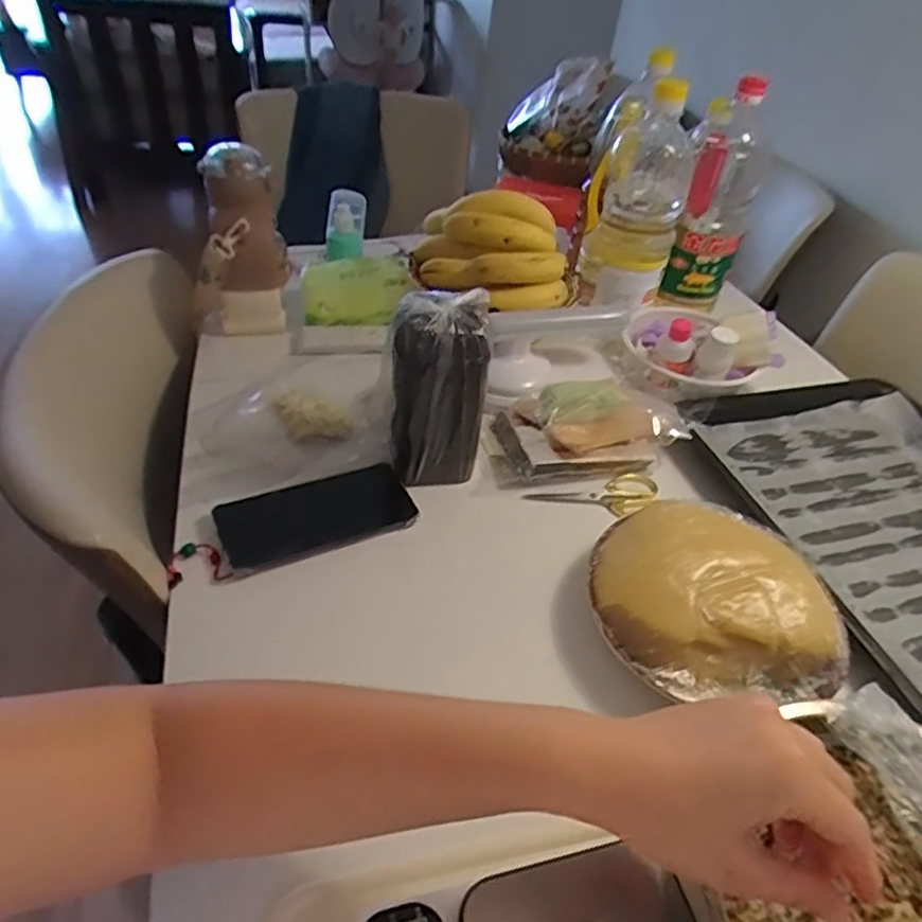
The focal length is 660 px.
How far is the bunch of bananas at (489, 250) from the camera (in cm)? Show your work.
Edge pixels: (411, 259), (566, 259)
Real size across the view ~ 17.9 cm
Size in pixels = 566 - 411 = 155 px
Distance from the camera = focal length * real size / size in pixels = 660 * 17.9 / 155 = 76.2 cm
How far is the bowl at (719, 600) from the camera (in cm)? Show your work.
Edge pixels: (590, 605), (836, 605)
Real size across the view ~ 19.2 cm
Size in pixels = 836 - 590 = 246 px
Distance from the camera = focal length * real size / size in pixels = 660 * 19.2 / 246 = 51.5 cm
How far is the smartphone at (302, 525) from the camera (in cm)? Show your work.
Edge pixels: (221, 543), (408, 493)
Real size across the view ~ 17.0 cm
Size in pixels = sqrt((408 - 221)**2 + (543 - 493)**2) = 194 px
Distance from the camera = focal length * real size / size in pixels = 660 * 17.0 / 194 = 57.8 cm
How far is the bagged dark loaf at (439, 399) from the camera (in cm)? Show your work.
Edge pixels: (439, 291), (442, 485)
Real size across the view ~ 17.2 cm
Size in pixels = sqrt((442 - 439)**2 + (485 - 291)**2) = 194 px
Distance from the camera = focal length * real size / size in pixels = 660 * 17.2 / 194 = 58.5 cm
